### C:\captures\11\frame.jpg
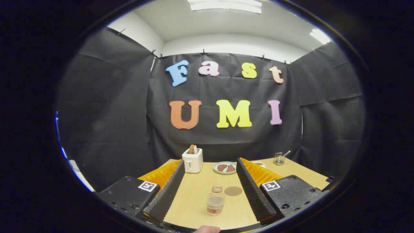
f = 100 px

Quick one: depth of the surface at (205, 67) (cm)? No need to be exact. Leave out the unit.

102

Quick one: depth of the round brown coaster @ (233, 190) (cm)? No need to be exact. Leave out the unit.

43

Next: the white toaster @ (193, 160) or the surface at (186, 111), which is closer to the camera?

white toaster @ (193, 160)

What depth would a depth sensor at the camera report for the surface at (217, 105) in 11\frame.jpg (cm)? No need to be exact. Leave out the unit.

97

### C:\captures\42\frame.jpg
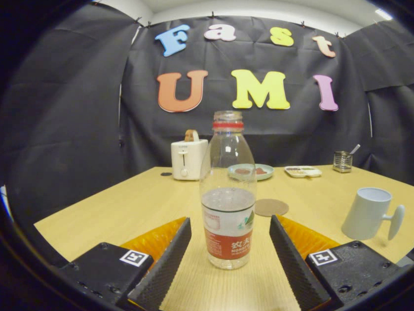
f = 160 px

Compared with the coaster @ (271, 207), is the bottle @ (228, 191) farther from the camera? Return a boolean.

False

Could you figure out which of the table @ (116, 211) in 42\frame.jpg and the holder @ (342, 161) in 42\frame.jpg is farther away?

holder

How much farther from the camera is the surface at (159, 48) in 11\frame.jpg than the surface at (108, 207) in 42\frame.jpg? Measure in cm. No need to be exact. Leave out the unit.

77

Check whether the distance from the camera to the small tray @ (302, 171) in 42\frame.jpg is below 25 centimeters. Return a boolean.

False

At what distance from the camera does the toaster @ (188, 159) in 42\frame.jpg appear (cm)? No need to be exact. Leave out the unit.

61

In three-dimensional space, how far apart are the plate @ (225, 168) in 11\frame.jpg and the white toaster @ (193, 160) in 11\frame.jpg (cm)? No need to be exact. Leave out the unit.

28

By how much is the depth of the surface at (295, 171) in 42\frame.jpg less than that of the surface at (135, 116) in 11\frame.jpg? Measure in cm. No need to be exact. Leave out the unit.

16

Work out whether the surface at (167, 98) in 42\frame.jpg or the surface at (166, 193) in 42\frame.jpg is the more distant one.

surface at (167, 98) in 42\frame.jpg

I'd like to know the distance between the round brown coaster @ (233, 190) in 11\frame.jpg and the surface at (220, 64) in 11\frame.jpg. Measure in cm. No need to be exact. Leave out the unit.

130

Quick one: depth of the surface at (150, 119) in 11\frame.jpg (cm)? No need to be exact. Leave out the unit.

93

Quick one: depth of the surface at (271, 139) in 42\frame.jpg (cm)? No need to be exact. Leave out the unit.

83

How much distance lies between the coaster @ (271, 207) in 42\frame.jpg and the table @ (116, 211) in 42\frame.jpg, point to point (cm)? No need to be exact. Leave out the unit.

41

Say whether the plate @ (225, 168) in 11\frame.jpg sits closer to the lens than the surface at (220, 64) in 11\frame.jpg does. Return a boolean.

True

